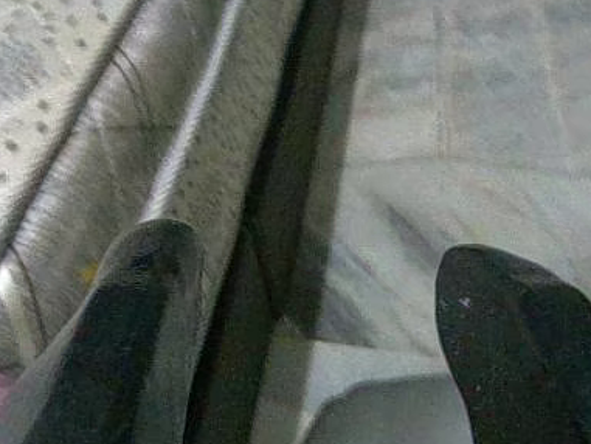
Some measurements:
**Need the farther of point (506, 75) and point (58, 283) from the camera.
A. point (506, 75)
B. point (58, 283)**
A

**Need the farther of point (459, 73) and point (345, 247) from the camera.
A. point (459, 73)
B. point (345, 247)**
A

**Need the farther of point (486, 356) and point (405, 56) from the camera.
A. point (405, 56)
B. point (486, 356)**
A

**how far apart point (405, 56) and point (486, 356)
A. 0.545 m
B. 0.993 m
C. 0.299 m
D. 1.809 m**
B

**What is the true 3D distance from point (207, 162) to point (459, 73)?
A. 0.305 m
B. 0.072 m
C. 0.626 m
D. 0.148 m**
C

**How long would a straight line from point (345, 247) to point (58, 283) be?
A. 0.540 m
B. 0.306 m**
A

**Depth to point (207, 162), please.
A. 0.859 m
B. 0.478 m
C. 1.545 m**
B

